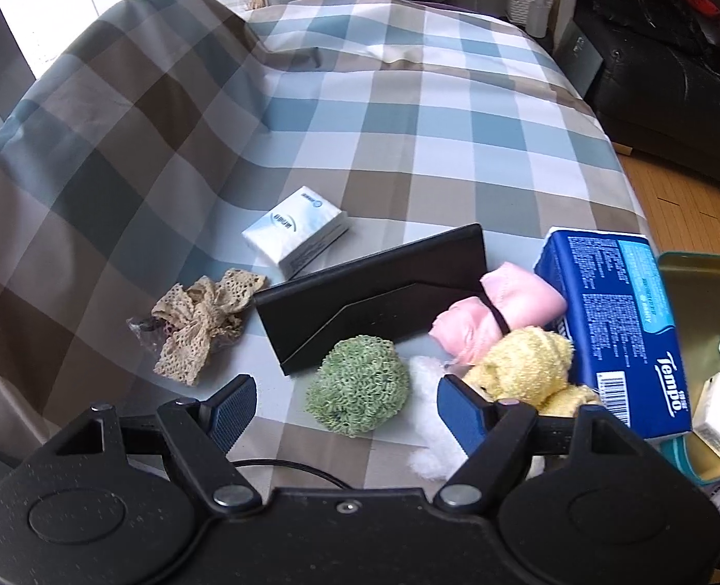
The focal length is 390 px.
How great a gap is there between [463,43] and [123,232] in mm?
571

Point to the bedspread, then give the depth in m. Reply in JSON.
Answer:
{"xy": [397, 126], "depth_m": 0.406}

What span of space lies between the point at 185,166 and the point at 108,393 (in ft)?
0.680

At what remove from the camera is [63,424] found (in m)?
0.188

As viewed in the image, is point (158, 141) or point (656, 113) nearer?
point (158, 141)

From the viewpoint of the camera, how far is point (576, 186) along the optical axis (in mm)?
351

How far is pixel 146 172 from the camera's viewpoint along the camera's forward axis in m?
0.276

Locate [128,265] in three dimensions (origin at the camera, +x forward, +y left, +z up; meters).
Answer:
(0.259, 0.178, 0.021)

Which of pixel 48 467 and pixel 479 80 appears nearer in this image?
pixel 48 467

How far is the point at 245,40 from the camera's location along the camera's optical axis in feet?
1.436

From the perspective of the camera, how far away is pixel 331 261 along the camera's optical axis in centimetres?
32.5

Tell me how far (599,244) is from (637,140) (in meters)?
0.986

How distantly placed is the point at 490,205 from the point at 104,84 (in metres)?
0.365

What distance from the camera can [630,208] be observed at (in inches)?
13.26

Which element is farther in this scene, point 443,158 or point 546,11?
point 546,11

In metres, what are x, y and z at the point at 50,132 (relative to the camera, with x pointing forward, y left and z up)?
(0.196, 0.225, 0.118)

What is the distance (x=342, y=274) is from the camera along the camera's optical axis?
0.824 ft

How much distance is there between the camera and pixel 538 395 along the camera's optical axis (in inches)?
7.30

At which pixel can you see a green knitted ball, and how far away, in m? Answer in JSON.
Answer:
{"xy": [358, 392], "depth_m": 0.214}
